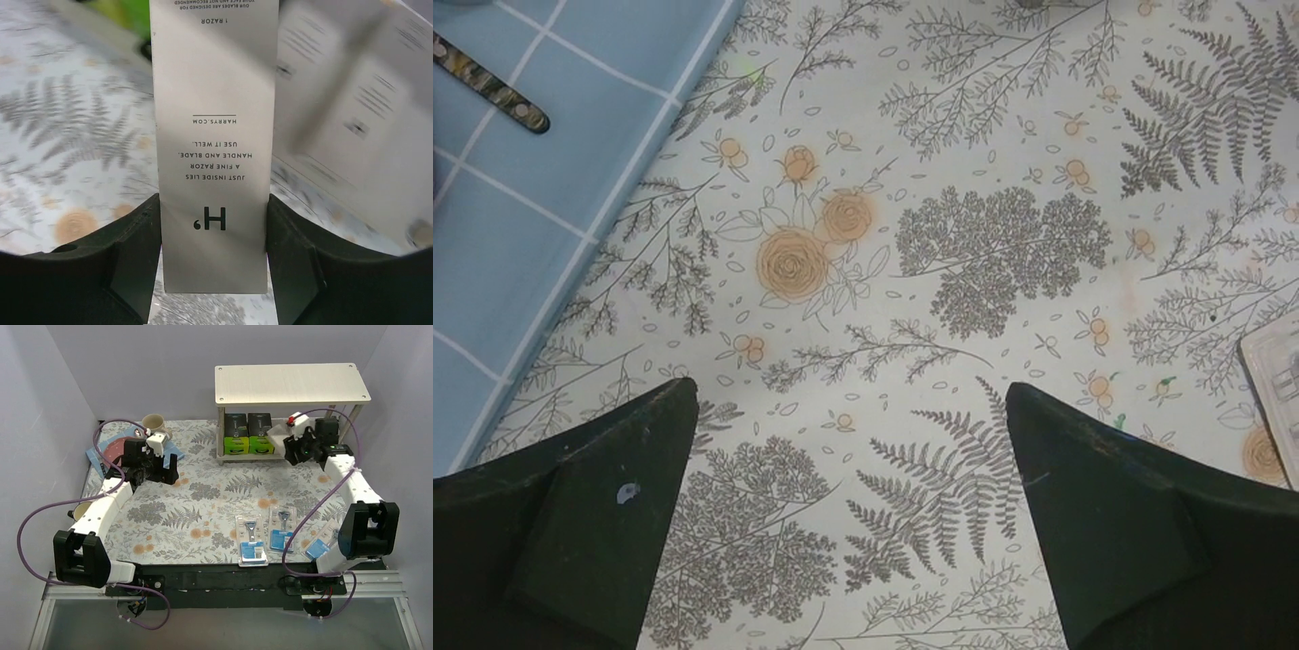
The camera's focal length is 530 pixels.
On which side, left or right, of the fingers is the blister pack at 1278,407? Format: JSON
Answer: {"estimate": "right"}
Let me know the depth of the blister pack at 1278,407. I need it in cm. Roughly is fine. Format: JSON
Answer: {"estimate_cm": 34}
